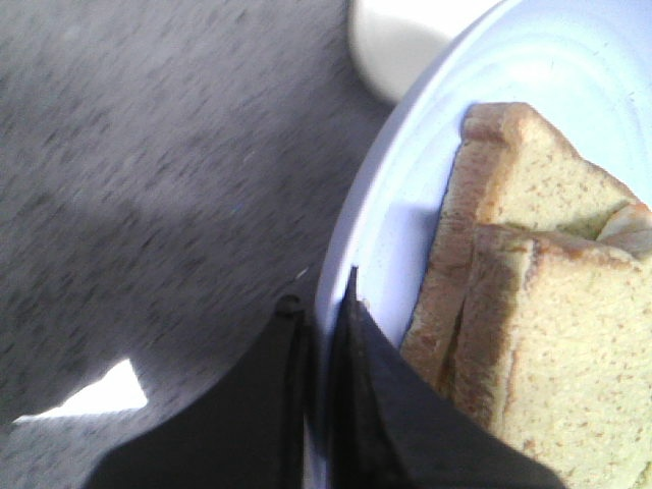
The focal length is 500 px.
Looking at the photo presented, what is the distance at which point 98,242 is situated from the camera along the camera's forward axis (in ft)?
0.59

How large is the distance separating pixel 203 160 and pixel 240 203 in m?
0.02

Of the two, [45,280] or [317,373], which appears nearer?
[317,373]

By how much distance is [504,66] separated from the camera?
159 mm

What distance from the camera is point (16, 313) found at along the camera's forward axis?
0.538 feet

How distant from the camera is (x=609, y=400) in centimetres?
15.3

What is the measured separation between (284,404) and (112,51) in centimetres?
16.0

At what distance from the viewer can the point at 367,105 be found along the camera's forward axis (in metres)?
0.25

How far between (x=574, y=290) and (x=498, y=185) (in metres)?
0.04

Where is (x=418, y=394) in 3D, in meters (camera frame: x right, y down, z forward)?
(0.015, 0.028, 0.080)

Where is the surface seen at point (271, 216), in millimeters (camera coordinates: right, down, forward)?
(-24, -2, 218)

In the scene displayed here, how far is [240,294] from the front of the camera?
0.21 m

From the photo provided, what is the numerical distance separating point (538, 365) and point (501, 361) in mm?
12

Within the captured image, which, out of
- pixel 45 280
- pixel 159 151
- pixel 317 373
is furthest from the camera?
pixel 159 151

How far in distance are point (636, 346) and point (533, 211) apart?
5.1cm

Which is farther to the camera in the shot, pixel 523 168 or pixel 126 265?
pixel 126 265

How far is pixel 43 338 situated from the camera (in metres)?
0.17

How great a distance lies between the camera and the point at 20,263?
6.50 inches

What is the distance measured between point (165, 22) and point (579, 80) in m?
0.16

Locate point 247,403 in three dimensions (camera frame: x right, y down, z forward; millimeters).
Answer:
(-12, 27, 74)

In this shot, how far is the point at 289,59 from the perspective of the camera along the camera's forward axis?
227 mm

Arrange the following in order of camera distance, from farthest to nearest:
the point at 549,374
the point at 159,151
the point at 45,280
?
the point at 159,151, the point at 45,280, the point at 549,374

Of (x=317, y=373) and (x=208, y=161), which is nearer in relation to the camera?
(x=317, y=373)
